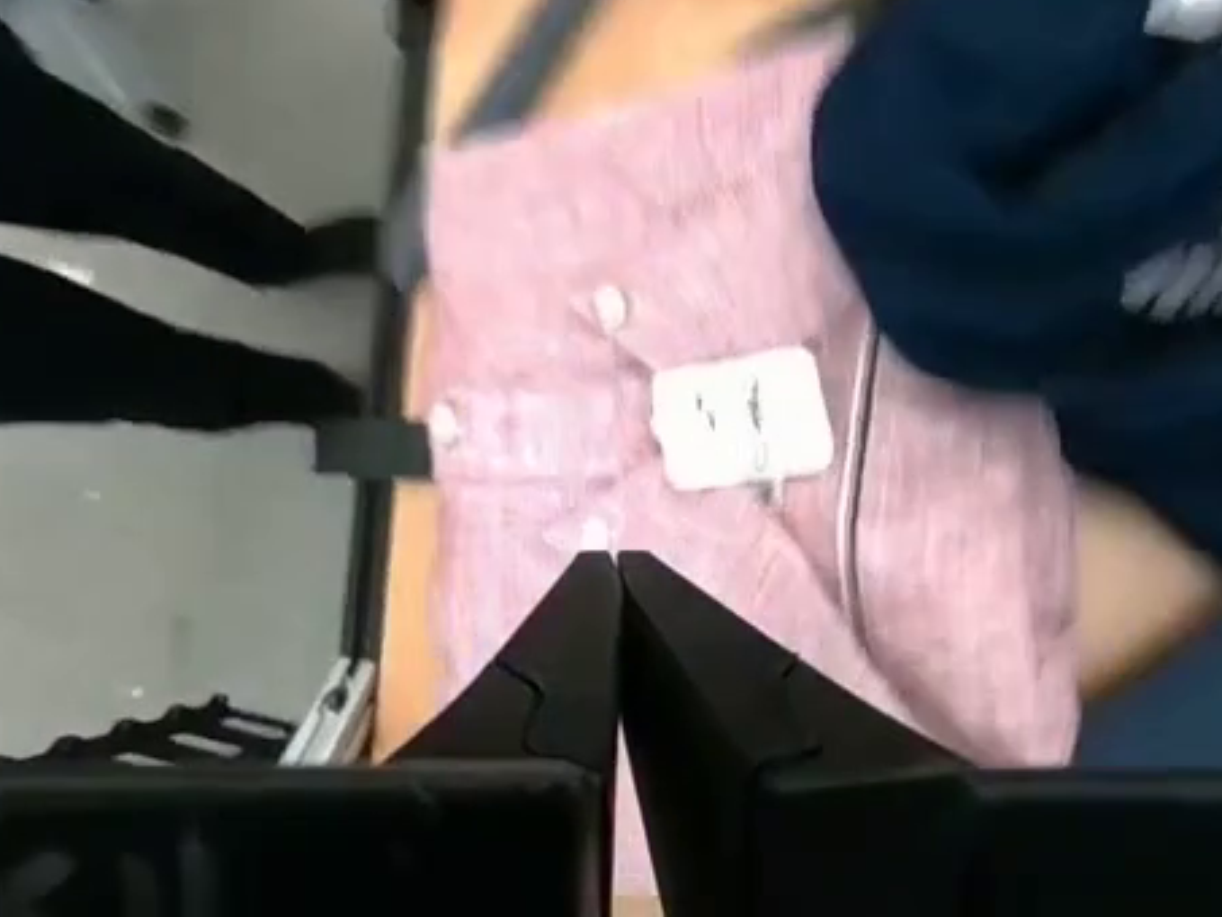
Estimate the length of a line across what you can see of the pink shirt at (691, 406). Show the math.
Physical span ~ 21.3 cm
Opposite edges: (430, 413), (1005, 398)
Apparent span = sqrt((1005 - 430)**2 + (413 - 398)**2) = 575 px
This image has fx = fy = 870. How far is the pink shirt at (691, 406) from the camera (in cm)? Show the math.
Depth = focal length * physical span / apparent span = 870 * 21.3 / 575 = 32.2 cm
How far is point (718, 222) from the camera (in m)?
0.309
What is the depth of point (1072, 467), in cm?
24.9
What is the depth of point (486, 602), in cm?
35.5
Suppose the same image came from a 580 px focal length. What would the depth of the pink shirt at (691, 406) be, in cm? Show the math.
Depth = focal length * physical span / apparent span = 580 * 21.3 / 575 = 21.5 cm
